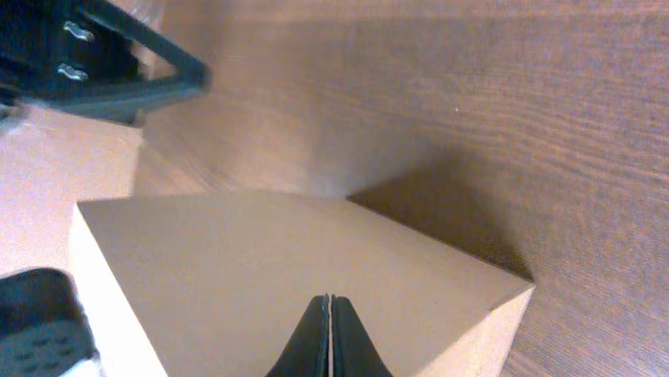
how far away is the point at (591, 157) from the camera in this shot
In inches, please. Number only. 8.6
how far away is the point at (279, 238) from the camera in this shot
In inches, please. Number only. 7.9
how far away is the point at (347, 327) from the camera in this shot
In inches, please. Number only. 2.9
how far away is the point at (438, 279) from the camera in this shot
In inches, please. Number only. 7.7
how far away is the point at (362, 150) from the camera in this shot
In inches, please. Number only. 13.7
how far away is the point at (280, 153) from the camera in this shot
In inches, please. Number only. 17.3
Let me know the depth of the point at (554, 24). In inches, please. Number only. 9.3
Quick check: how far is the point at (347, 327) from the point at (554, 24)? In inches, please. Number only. 10.6
